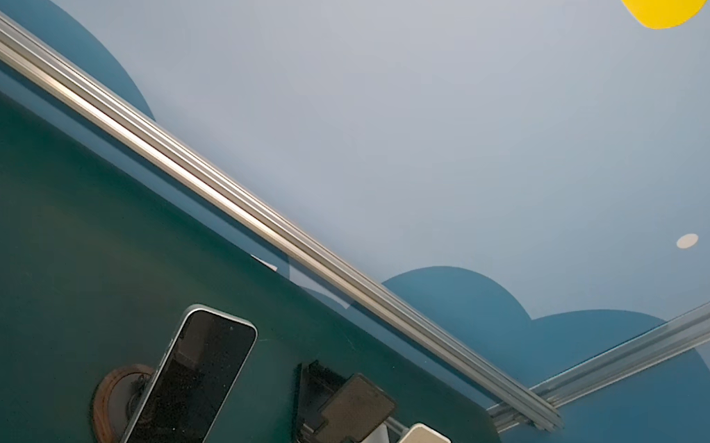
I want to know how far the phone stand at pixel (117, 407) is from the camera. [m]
0.358 meters
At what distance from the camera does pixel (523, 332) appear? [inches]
32.5 inches
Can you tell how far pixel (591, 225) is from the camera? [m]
0.704 meters
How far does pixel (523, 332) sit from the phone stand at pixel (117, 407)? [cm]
65.3 centimeters
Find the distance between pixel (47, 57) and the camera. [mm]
415 millimeters
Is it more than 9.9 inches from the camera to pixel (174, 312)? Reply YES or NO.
YES
